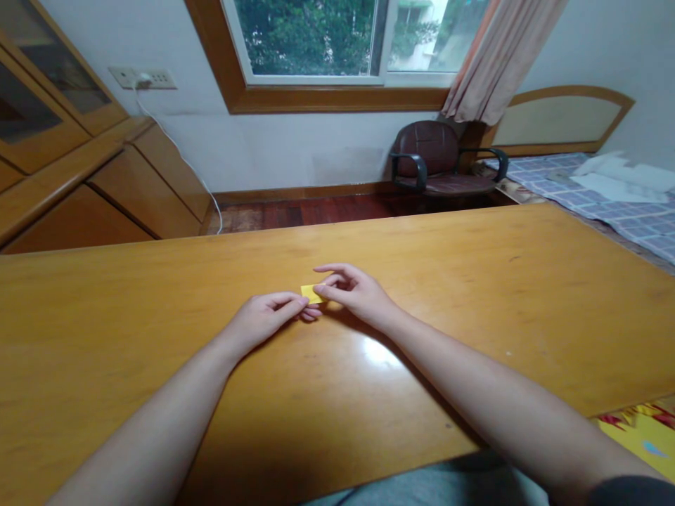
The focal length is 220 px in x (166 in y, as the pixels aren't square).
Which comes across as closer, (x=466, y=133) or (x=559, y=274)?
(x=559, y=274)

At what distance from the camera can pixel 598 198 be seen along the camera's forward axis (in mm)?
1157

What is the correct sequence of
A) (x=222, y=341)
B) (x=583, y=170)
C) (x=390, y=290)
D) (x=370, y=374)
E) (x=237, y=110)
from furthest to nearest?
1. (x=583, y=170)
2. (x=237, y=110)
3. (x=390, y=290)
4. (x=370, y=374)
5. (x=222, y=341)

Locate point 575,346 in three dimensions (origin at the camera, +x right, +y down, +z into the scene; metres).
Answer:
(0.348, 0.181, 0.310)

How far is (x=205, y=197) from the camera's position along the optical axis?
152.4cm

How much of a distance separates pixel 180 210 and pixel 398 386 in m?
1.452

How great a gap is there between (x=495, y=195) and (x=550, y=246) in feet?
3.893

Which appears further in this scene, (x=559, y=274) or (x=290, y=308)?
(x=559, y=274)

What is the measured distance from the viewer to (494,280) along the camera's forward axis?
1.279ft

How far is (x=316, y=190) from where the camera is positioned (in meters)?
1.782

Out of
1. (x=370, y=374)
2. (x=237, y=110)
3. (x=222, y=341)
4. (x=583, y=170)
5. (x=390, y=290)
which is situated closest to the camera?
(x=222, y=341)

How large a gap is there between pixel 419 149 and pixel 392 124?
0.268 meters

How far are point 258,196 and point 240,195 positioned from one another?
135 mm

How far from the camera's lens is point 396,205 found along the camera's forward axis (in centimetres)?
179.4

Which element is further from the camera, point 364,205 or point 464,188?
point 364,205

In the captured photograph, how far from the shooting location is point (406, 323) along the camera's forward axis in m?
0.277

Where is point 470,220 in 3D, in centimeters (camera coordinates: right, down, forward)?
(32.2, -10.3, 51.9)

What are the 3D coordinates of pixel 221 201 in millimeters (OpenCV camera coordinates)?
(-898, -532, 1734)

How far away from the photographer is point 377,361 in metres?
0.303

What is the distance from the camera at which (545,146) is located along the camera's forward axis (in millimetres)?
1489

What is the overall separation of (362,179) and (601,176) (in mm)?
1533

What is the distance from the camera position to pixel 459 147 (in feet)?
4.771

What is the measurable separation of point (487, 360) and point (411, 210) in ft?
5.991
